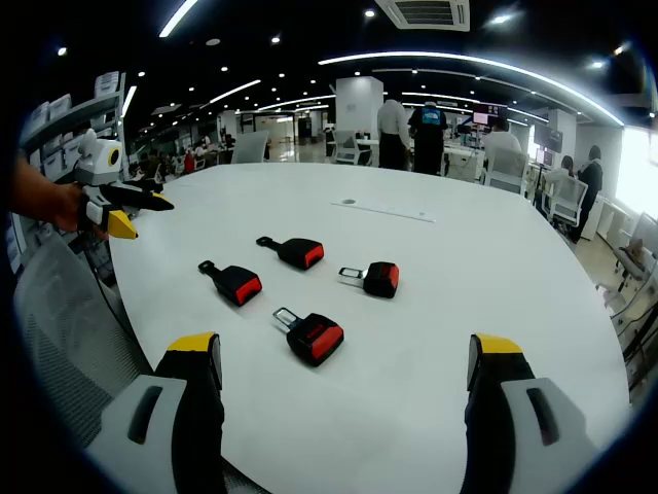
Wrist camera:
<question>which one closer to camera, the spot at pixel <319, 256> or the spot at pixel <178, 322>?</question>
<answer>The spot at pixel <178, 322></answer>
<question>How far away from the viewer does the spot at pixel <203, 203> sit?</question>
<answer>30.6 in</answer>
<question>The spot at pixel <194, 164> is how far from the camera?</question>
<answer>148.7 in</answer>
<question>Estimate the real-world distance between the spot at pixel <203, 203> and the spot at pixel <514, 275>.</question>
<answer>41.3 in</answer>
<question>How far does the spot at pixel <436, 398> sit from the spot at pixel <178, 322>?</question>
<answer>14.0 in</answer>
